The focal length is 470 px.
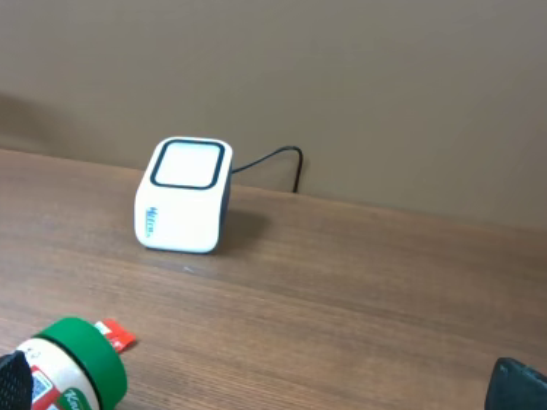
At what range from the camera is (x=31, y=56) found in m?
0.662

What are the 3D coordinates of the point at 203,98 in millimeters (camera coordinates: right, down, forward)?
(-93, -142, 628)

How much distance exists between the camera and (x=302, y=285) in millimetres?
455

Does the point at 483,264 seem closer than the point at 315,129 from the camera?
Yes

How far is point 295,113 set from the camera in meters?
0.606

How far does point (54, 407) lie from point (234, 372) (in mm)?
142

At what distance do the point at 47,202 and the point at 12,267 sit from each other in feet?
0.492

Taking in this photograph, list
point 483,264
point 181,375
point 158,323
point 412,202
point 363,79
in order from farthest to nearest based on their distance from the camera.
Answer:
1. point 412,202
2. point 363,79
3. point 483,264
4. point 158,323
5. point 181,375

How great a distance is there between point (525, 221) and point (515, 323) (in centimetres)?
21.4

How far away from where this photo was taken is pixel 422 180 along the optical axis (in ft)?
1.975

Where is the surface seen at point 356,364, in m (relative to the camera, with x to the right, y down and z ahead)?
(0.063, 0.122, 0.364)

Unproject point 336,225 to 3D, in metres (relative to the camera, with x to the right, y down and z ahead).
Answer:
(0.075, 0.024, 0.571)

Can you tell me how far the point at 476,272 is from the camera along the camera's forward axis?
494 millimetres

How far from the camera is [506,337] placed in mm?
403

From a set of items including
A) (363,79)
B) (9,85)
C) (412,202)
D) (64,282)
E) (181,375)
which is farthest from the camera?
(9,85)

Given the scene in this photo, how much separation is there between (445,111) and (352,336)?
0.310 m

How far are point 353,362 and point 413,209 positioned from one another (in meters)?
0.305

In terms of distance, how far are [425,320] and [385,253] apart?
4.35 inches

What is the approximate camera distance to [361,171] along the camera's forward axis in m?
0.617

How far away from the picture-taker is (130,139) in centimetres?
67.8

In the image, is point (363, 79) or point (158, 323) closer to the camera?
point (158, 323)

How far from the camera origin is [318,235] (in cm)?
54.5

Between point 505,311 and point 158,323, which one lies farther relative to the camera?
point 505,311
